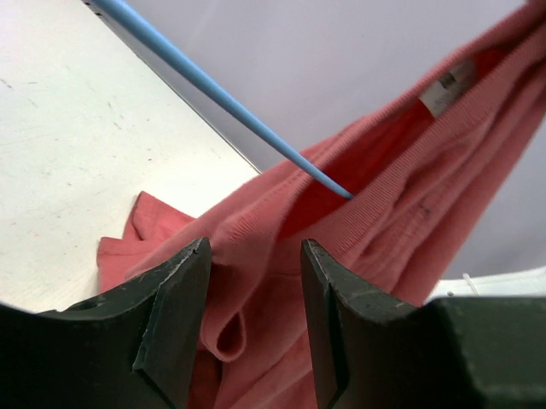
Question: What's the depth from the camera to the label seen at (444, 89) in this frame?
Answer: 0.136 m

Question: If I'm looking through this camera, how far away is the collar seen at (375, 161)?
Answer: 0.156 m

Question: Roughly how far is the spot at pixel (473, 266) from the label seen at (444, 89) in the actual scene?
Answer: 0.605 m

